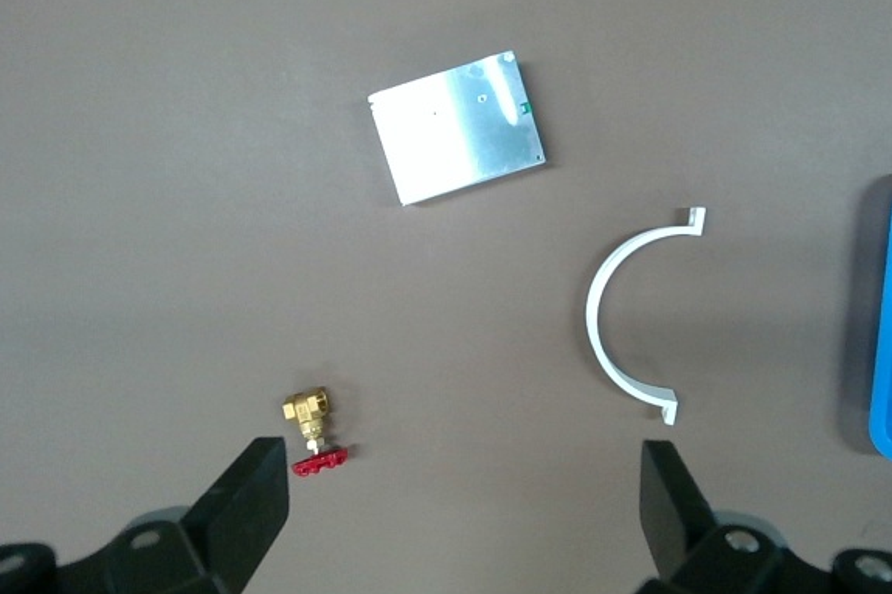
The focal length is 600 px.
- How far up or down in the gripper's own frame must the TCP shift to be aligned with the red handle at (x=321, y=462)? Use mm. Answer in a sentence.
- The gripper's vertical error to the red handle at (x=321, y=462), expressed in its own frame, is 173 millimeters down.
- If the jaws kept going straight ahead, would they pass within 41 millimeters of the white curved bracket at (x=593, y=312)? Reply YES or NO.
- NO
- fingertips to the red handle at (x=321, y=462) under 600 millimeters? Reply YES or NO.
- YES
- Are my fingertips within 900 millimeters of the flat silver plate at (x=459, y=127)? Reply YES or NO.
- YES
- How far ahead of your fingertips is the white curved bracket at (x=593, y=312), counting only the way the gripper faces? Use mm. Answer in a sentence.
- In the pointing direction, the distance still to close between the jaws and the white curved bracket at (x=593, y=312) is 374 millimeters.
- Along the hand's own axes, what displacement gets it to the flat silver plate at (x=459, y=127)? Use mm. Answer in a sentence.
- Measured from the fingertips in the tool frame, the flat silver plate at (x=459, y=127) lies 26 millimeters left, 131 millimeters up and 361 millimeters forward.
